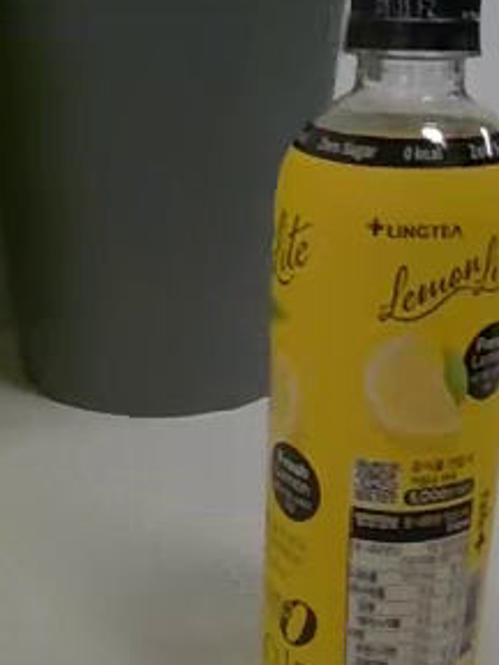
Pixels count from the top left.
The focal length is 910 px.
The distance from the bottle at x=391, y=361 to the gray bin at x=149, y=165 is 228 millimeters.
The distance from the surface at x=460, y=619 to the surface at x=252, y=379 is 238 millimeters.
The distance from the surface at x=361, y=414 to the surface at x=172, y=342 is 237 millimeters.
The distance from the surface at x=474, y=47 to the surface at x=419, y=633 is 148 millimeters.
From the lens, the bottle at x=391, y=361 is about 211 millimeters away.
The surface at x=172, y=342 sits 444 millimeters from the camera.
The distance between the lens and the surface at x=259, y=333 is 461 millimeters.
